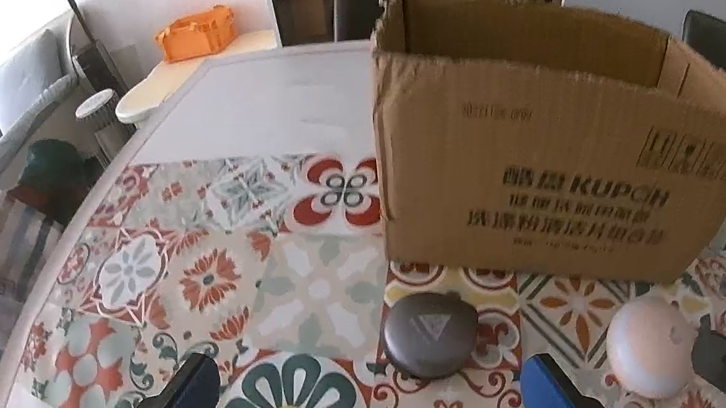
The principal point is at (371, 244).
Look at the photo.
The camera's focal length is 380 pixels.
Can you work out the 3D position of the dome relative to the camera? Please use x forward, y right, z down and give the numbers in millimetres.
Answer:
(175, 167, 61)
